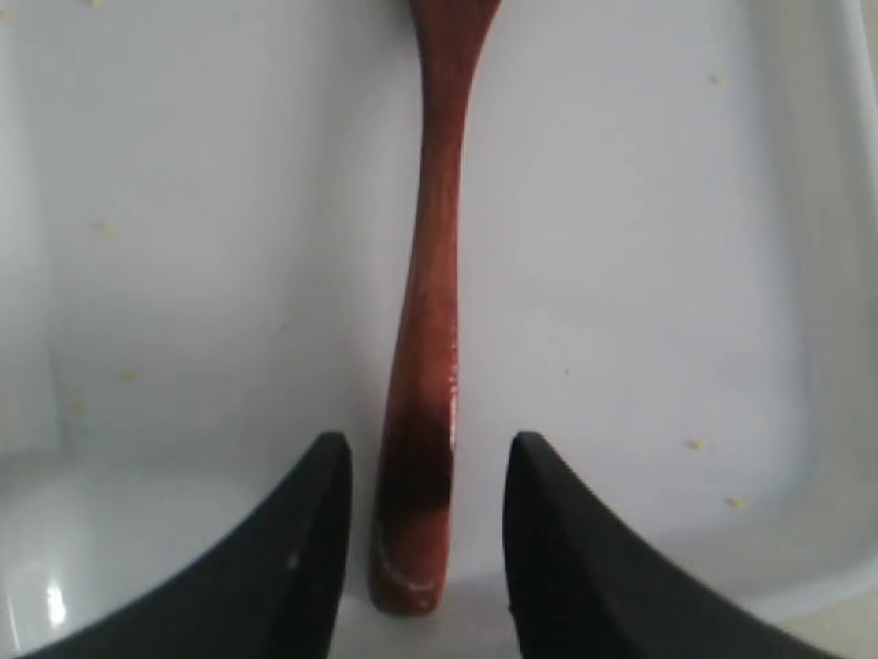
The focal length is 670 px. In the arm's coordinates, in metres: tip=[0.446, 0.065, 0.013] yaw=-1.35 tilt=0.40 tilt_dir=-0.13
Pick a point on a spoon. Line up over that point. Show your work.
Spoon: pixel (416, 466)
Spot straight below the gripper: (425, 467)
Offset right in the image ≈ -0.001 m
Offset up in the image ≈ 0.000 m
Image right, in the arm's axes = (cos(yaw), sin(yaw)) = (cos(-1.35), sin(-1.35)) = (0.219, -0.976)
Image up, in the arm's axes = (-sin(yaw), cos(yaw)) = (0.976, 0.219)
Move = offset right × image right + offset up × image up = -0.001 × (0.219, -0.976) + 0.000 × (0.976, 0.219) = (0.000, 0.001) m
New position = tip + move = (0.446, 0.065) + (0.000, 0.001) = (0.446, 0.066) m
Distance to move = √(0.000² + 0.001²) = 0.001 m
Lined up before the move (within 0.02 m)? 0.001 < 0.02, so yes
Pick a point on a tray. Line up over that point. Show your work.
Tray: pixel (209, 157)
Spot straight below the gripper: (425, 467)
Offset right in the image ≈ -0.043 m
Offset up in the image ≈ 0.060 m
Image right, in the arm's axes = (cos(yaw), sin(yaw)) = (cos(-1.35), sin(-1.35)) = (0.219, -0.976)
Image up, in the arm's axes = (-sin(yaw), cos(yaw)) = (0.976, 0.219)
Move = offset right × image right + offset up × image up = -0.043 × (0.219, -0.976) + 0.060 × (0.976, 0.219) = (0.049, 0.055) m
New position = tip + move = (0.446, 0.065) + (0.049, 0.055) = (0.495, 0.120) m
Distance to move = √(0.049² + 0.055²) = 0.074 m
Lined up before the move (within 0.02 m)? 0.074 ≥ 0.02, so no
